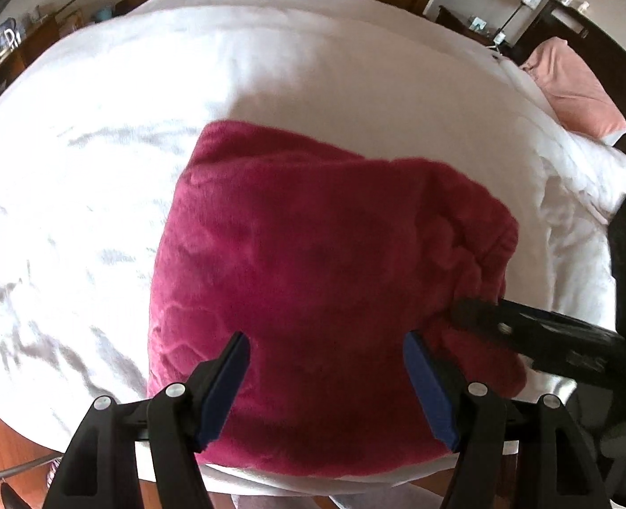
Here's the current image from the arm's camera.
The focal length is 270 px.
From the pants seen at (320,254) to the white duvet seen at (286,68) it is 25.6 cm.
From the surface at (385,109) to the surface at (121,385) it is 38.8 cm.
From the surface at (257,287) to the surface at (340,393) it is 7.8 cm.
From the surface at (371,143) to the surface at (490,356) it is 22.7 cm.
